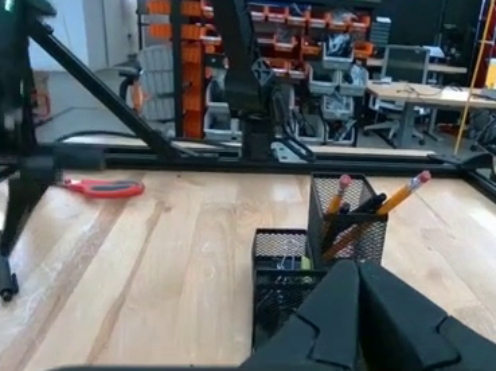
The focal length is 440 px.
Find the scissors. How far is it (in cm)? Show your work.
Location: (97, 188)
Endpoints: (63, 187), (143, 190)
Size in the image = √((143 - 63)² + (190 - 187)²) = 80 px
Actual size ≈ 11.0 cm
Depth = focal length × actual size / size in the image = 440 × 11.0 / 80 = 60.5 cm
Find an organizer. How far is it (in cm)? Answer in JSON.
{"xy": [366, 226], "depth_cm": 34.7}
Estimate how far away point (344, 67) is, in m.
2.173
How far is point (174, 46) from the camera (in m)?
2.386
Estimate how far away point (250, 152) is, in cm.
71.6
